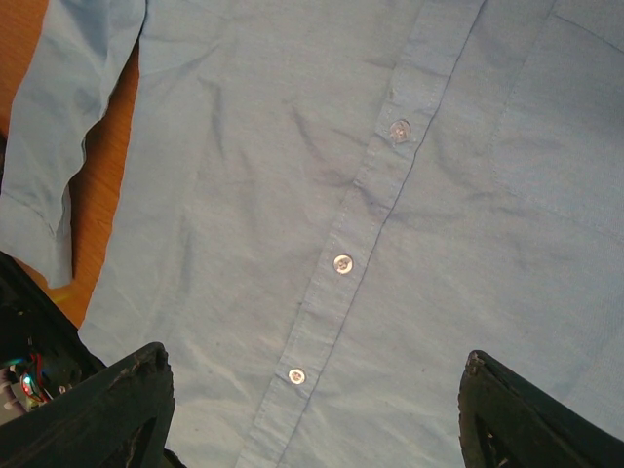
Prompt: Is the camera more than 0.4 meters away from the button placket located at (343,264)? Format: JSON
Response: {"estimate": false}

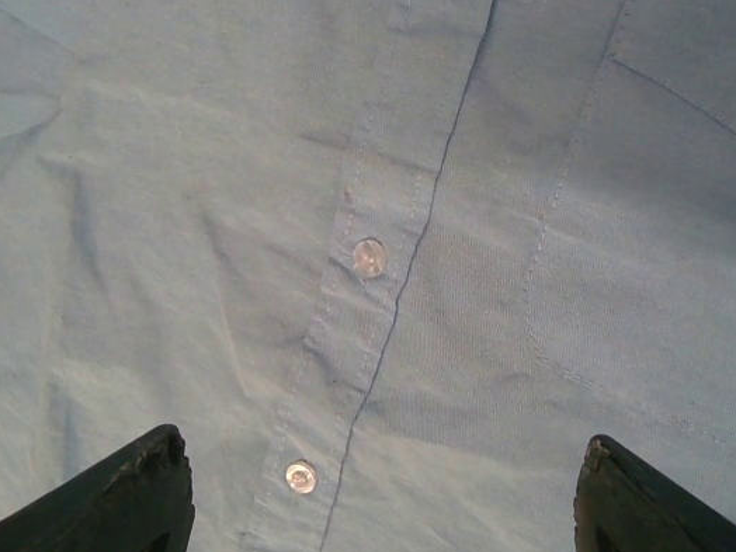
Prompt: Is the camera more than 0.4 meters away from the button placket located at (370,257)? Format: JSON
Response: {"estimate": false}

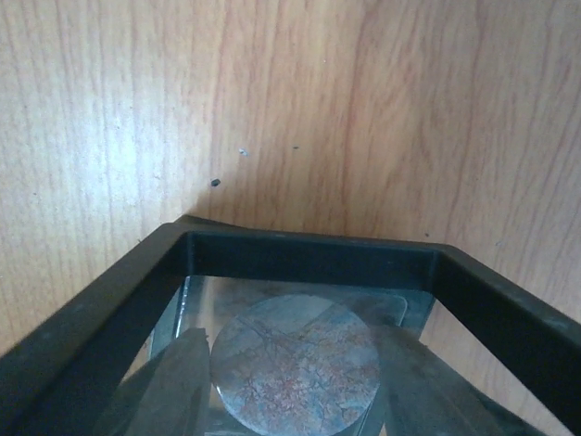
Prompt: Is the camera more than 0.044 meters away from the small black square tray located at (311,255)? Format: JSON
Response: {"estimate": true}

